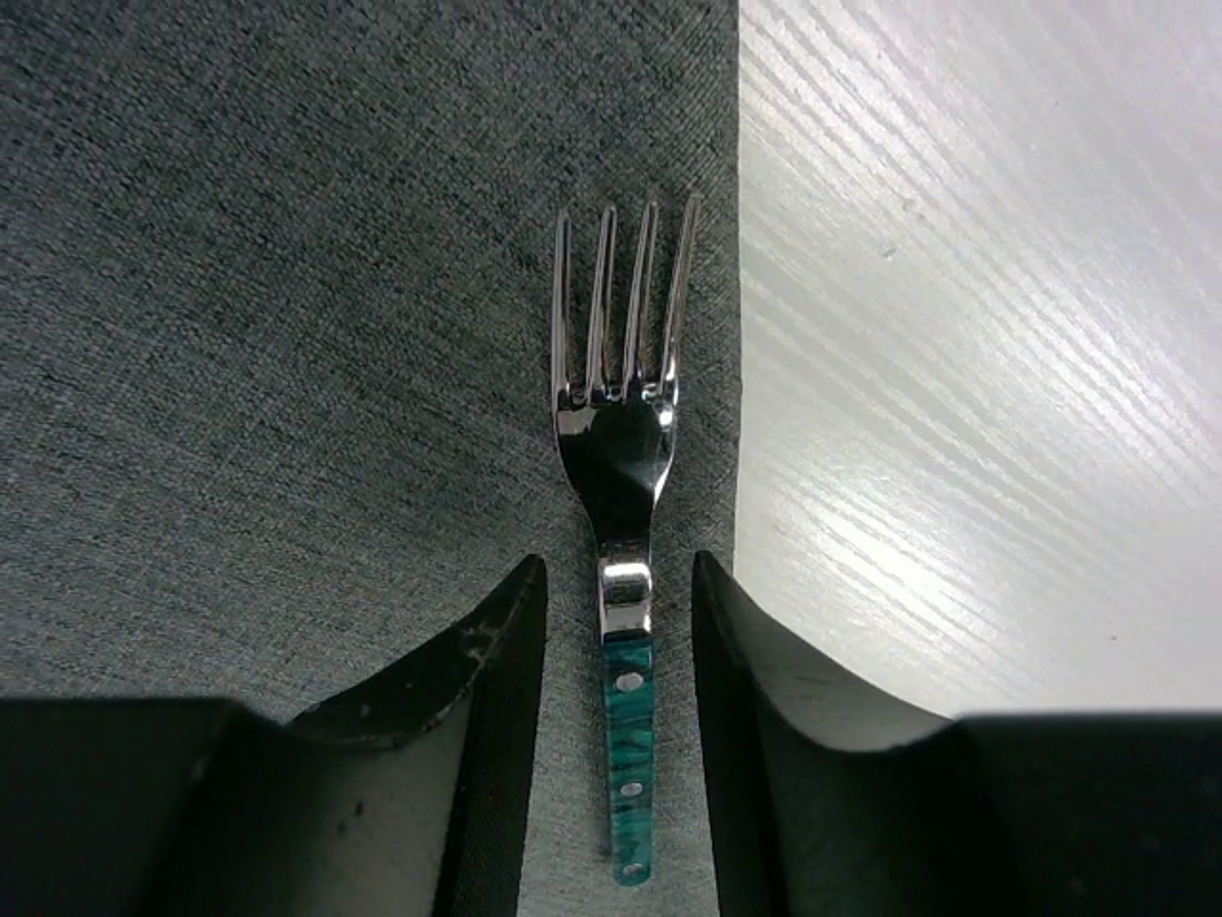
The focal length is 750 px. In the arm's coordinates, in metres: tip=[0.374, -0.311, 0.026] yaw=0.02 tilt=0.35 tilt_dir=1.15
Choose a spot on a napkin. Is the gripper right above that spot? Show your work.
Napkin: pixel (285, 346)
Going straight down, the gripper lands at: (609, 541)
Error right in the picture ≈ -0.054 m
Error up in the picture ≈ 0.045 m
Picture right, in the arm's axes = (cos(yaw), sin(yaw)) = (cos(0.02), sin(0.02)) = (1.000, 0.020)
Picture up, in the arm's axes = (-sin(yaw), cos(yaw)) = (-0.020, 1.000)
Move = error right × picture right + error up × picture up = -0.054 × (1.000, 0.020) + 0.045 × (-0.020, 1.000) = (-0.055, 0.044) m
New position = tip + move = (0.374, -0.311) + (-0.055, 0.044) = (0.319, -0.267) m
Distance to move = √((-0.055)² + 0.044²) = 0.070 m
Lined up (within 0.02 m)? 0.070 ≥ 0.02, so no
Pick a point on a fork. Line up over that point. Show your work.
Fork: pixel (621, 478)
Going straight down, the gripper lands at: (609, 541)
Error right in the picture ≈ 0.002 m
Error up in the picture ≈ 0.016 m
Picture right, in the arm's axes = (cos(yaw), sin(yaw)) = (cos(0.02), sin(0.02)) = (1.000, 0.020)
Picture up, in the arm's axes = (-sin(yaw), cos(yaw)) = (-0.020, 1.000)
Move = error right × picture right + error up × picture up = 0.002 × (1.000, 0.020) + 0.016 × (-0.020, 1.000) = (0.002, 0.016) m
New position = tip + move = (0.374, -0.311) + (0.002, 0.016) = (0.376, -0.295) m
Distance to move = √(0.002² + 0.016²) = 0.016 m
Already lined up (within 0.02 m)? 0.016 < 0.02, so yes
